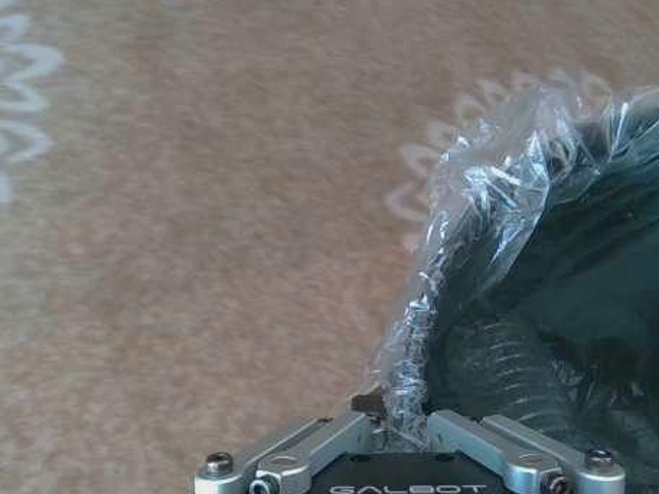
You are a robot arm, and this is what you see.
- closest to lens, the spot at <384, 174> or the spot at <36, 353>: the spot at <36, 353>
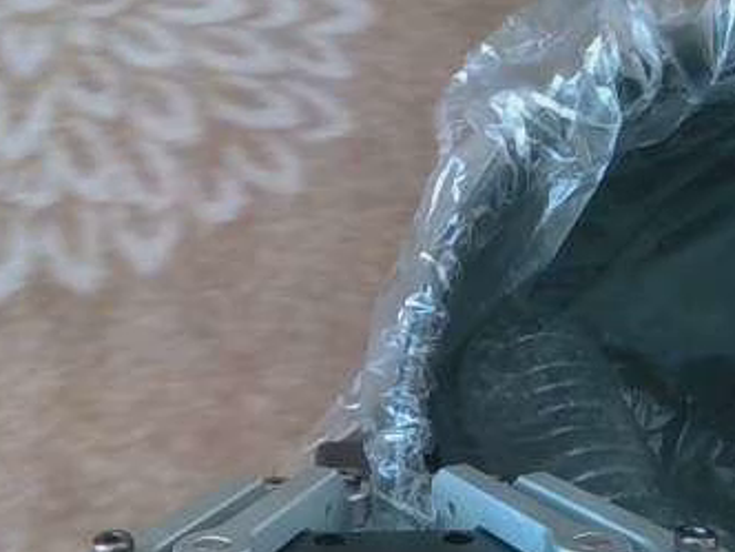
- closest to lens, the spot at <60, 502> or the spot at <255, 216>: the spot at <60, 502>
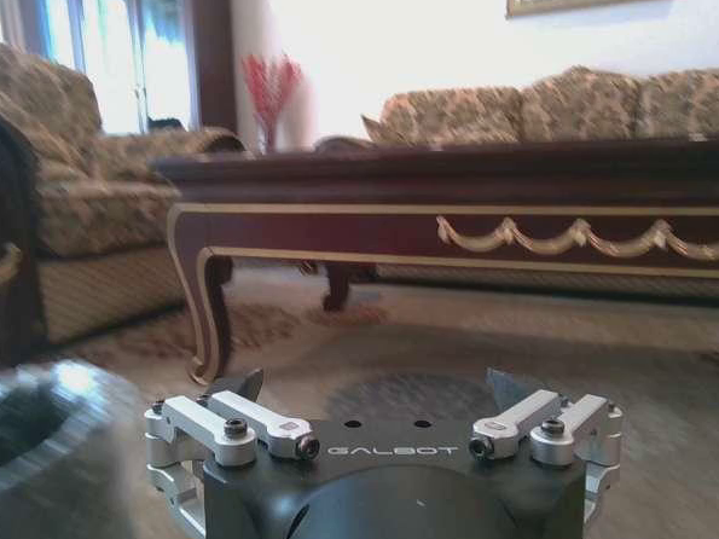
- closest to lens, the spot at <283, 119> or the spot at <702, 119>: the spot at <702, 119>
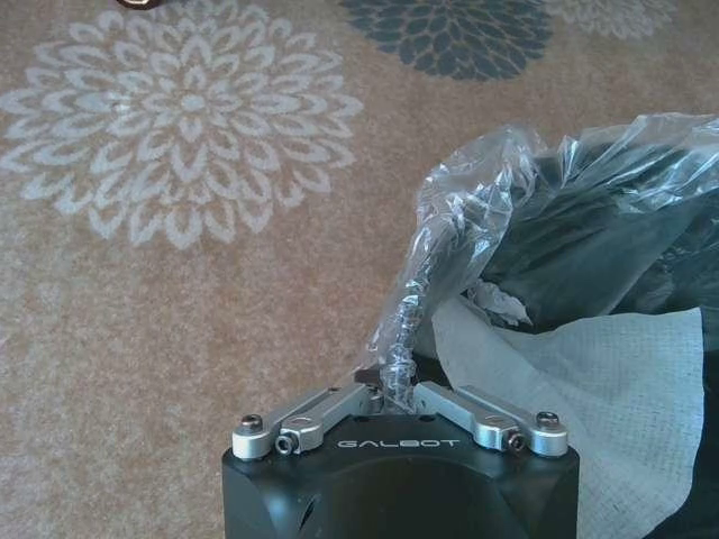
- closest to lens, the spot at <339, 250> or the spot at <215, 362>: the spot at <215, 362>
